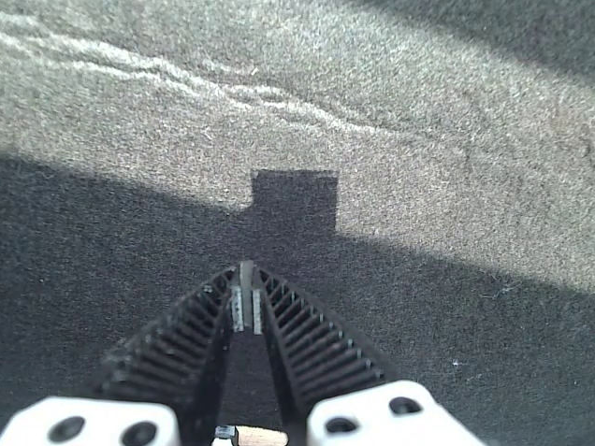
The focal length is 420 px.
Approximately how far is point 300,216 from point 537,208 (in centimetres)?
10.7

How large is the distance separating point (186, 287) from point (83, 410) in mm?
128

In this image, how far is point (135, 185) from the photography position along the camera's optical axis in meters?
0.171

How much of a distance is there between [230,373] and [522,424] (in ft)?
0.604

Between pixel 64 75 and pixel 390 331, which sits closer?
pixel 64 75

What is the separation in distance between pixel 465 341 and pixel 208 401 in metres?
0.177

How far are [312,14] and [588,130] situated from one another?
124 millimetres

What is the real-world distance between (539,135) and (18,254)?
8.87 inches

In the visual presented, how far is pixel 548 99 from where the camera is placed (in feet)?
0.558

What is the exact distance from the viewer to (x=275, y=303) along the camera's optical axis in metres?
0.118

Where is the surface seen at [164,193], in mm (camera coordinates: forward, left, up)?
(174, 55, 12)

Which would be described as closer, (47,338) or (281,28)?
(281,28)

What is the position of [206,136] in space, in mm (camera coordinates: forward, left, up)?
(164, 35, 33)

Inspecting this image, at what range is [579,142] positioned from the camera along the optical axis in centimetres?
18.0

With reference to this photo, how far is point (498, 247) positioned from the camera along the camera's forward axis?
0.667 feet

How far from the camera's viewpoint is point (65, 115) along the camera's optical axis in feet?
0.507

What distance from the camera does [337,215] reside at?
188 millimetres

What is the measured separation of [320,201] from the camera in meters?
0.184

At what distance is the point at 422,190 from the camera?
0.609 feet

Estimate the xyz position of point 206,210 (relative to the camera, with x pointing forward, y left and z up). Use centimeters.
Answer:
(18.0, 3.9, 0.5)
